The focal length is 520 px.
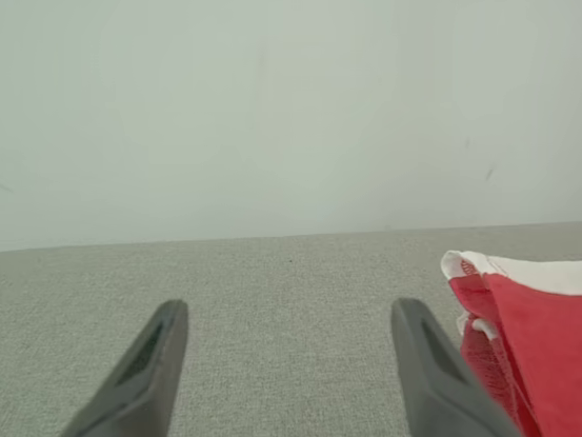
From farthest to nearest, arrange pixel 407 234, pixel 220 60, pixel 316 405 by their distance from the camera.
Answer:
pixel 220 60 > pixel 407 234 > pixel 316 405

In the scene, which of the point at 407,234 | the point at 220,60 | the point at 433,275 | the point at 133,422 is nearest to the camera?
the point at 133,422

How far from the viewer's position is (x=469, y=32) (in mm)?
539

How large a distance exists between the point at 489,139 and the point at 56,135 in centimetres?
46.8

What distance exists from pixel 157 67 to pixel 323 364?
1.243 ft

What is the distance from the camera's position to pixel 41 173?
559 millimetres

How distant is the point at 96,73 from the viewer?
0.528 meters

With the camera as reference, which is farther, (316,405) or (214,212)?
(214,212)

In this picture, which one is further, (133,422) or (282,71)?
(282,71)

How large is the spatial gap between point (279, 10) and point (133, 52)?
150mm

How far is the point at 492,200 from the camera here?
60.9 cm

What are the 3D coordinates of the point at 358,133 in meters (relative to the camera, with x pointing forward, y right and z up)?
(0.569, 0.072, 0.091)

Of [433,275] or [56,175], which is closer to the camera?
[433,275]

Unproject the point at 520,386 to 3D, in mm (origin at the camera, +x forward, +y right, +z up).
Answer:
(190, 86, -63)

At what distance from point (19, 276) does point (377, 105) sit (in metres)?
0.382

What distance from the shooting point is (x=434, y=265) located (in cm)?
37.3

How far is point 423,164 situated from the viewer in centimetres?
58.8

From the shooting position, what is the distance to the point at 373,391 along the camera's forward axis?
0.251 meters

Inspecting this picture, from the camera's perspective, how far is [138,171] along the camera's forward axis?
1.858 feet

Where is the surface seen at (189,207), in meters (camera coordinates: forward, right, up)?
(0.586, -0.115, 0.012)

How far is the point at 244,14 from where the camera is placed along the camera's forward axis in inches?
20.45

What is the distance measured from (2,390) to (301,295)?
0.182m

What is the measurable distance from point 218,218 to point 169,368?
1.666ft
